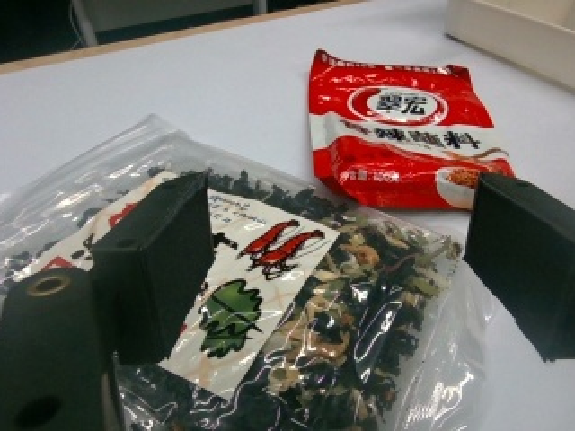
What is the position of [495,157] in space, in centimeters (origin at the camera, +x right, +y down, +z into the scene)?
(15.1, -4.3, 27.3)

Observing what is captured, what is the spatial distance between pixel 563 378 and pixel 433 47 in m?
0.386

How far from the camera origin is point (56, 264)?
0.191 meters

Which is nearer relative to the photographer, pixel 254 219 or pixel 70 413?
pixel 70 413

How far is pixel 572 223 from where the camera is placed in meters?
0.073

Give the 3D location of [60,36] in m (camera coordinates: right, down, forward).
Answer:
(-1.014, -0.802, 1.817)

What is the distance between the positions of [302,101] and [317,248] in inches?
7.56

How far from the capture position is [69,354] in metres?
0.057

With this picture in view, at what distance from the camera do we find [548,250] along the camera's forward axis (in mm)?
74

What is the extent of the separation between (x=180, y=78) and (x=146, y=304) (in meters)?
0.343

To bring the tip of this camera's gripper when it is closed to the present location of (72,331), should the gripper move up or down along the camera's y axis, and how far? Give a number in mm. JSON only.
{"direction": "down", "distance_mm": 22}

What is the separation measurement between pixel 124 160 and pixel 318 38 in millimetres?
292

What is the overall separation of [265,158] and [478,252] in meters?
0.204

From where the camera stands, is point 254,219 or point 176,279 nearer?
point 176,279

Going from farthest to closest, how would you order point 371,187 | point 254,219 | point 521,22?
point 521,22 → point 371,187 → point 254,219

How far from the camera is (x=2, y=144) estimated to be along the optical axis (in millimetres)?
295

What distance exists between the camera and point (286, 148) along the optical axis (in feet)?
0.962

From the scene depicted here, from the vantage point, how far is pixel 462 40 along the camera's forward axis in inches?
17.51

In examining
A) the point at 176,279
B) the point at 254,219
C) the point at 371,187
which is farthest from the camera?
the point at 371,187

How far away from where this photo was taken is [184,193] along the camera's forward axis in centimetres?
9.7

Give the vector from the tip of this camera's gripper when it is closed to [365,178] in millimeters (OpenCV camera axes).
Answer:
(34, -17, 123)

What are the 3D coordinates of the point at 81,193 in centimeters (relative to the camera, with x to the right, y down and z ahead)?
(-12.2, -1.3, 24.1)

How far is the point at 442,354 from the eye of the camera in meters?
0.168

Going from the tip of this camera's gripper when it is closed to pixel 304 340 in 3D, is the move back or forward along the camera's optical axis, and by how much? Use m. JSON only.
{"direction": "forward", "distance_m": 0.048}

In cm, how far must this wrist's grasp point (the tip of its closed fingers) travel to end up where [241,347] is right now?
7.9

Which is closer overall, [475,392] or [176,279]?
[176,279]

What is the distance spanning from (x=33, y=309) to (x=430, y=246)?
0.187 meters
